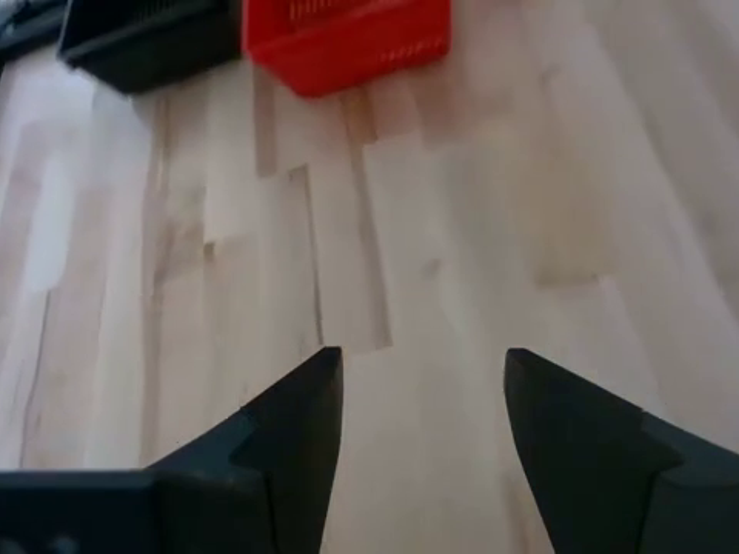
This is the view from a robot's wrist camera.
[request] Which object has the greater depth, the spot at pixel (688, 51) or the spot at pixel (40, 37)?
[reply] The spot at pixel (40, 37)
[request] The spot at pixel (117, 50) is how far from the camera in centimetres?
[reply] 42.6 centimetres
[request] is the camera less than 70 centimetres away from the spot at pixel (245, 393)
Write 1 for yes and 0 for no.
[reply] 1
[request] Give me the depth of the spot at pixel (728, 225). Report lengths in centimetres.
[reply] 26.0 centimetres
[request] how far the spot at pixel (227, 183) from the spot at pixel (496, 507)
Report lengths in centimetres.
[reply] 29.3 centimetres
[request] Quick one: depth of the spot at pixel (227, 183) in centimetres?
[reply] 38.8 centimetres
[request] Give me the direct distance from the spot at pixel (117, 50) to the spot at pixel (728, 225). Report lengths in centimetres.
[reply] 46.8 centimetres
